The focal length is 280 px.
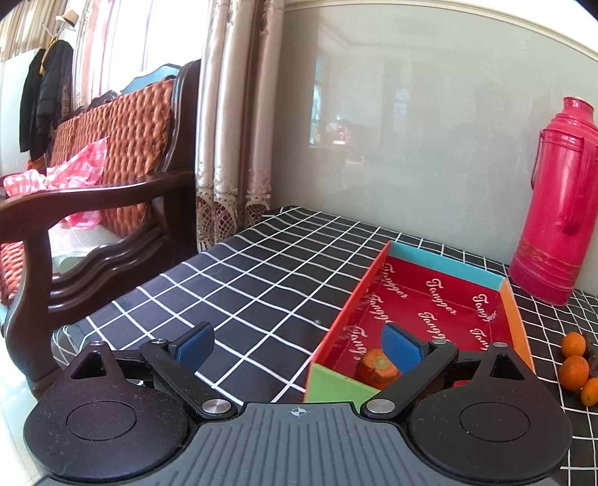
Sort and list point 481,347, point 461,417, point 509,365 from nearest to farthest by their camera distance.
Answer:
1. point 461,417
2. point 509,365
3. point 481,347

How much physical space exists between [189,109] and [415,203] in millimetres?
583

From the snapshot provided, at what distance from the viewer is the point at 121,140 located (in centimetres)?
70.8

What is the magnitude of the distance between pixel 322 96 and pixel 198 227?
1.370 feet

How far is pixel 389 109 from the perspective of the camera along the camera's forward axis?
49.3 centimetres

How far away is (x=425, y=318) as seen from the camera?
0.286 meters

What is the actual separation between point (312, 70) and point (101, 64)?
4.765 ft

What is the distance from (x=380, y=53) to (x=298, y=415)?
0.634 m

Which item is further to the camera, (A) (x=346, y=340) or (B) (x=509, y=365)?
(A) (x=346, y=340)

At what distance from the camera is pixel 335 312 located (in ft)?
0.953

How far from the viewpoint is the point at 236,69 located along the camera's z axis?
0.470m

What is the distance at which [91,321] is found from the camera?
8.88 inches

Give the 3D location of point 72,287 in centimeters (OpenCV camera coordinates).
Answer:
(-48.9, 6.4, 45.8)

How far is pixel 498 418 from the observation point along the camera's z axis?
4.6cm

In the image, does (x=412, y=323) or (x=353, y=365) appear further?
(x=412, y=323)

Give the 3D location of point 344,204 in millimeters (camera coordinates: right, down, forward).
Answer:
(101, -118, 610)

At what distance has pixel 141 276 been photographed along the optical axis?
601mm

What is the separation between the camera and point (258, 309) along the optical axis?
283 mm

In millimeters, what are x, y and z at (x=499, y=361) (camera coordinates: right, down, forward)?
(72, 37, 76)

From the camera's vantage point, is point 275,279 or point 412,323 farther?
point 275,279

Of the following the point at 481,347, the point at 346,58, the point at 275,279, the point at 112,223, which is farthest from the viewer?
the point at 112,223

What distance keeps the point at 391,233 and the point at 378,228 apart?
30mm

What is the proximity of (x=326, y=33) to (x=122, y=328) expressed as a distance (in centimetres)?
67.8
